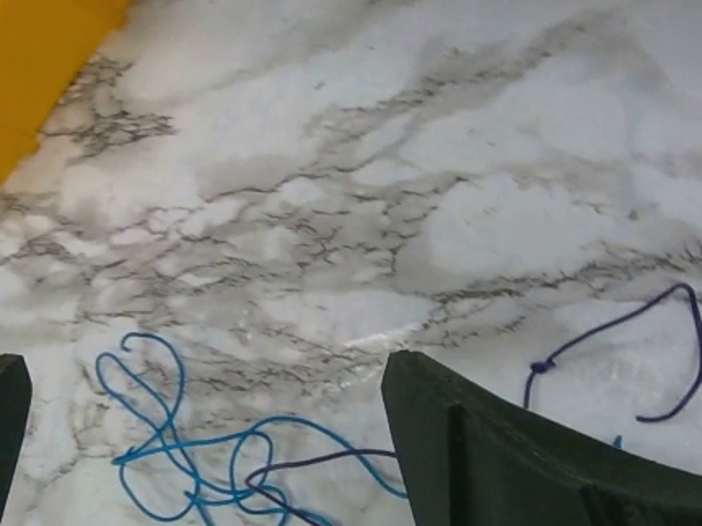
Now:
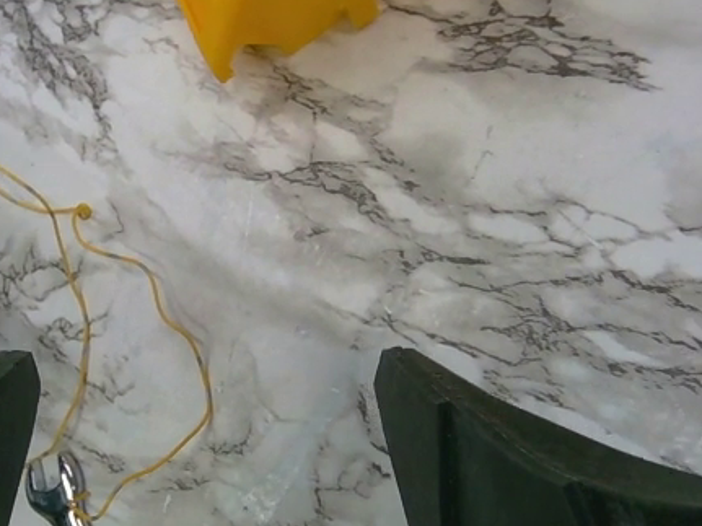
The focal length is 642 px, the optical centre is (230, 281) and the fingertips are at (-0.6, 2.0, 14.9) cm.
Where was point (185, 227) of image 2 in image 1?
out of view
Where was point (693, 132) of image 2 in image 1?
[199, 147]
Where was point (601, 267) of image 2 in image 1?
[178, 238]
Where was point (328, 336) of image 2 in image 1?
[58, 340]
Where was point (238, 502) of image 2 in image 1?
[36, 464]
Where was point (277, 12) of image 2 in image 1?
out of view
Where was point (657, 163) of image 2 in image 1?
[188, 170]
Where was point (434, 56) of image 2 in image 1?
[73, 154]
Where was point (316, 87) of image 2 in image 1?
[20, 196]
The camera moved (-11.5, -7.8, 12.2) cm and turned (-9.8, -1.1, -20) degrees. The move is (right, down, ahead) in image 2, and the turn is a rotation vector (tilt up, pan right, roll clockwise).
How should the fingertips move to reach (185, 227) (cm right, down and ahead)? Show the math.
Same point in image 1: out of view, so can't triangulate
Depth by eye ≈ 25.5 cm
Right of the camera = (x − centre x) × depth / focal length = (185 − 230) × 25.5 / 642 = -1.8 cm
Down from the camera = (y − centre y) × depth / focal length = (227 − 281) × 25.5 / 642 = -2.1 cm
Offset = (right, down, depth) − fingertips = (-1.8, -2.1, 25.5) − (-0.6, 2.0, 14.9) = (-1.2, -4.1, 10.6) cm
If I closed now, would that point be between the fingertips? no
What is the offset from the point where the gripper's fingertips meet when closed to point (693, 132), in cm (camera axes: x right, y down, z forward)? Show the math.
Same point in image 1: (199, 147)
Lens distortion: small
Corrected for the turn = (199, 147) rotated by (9.8, 1.1, 20) degrees = (280, 29)
Shift in x = 280 − 693 = -413 px
Pixels from centre = 280 − 230 = 50 px
Depth = (focal length × move right − pixels from centre × move ahead) / shift = (642 × (-11.5) − 50 × 12.2) / (-413) = (-7383 − 610) / (-413) = -7993 / (-413) = 19.4 cm
Right of the camera ≈ 14.2 cm
Down from the camera ≈ -4.6 cm
Offset = (right, down, depth) − fingertips = (14.2, -4.6, 19.4) − (-0.6, 2.0, 14.9) = (14.8, -6.6, 4.5) cm
If I closed now, would that point be between the fingertips? no
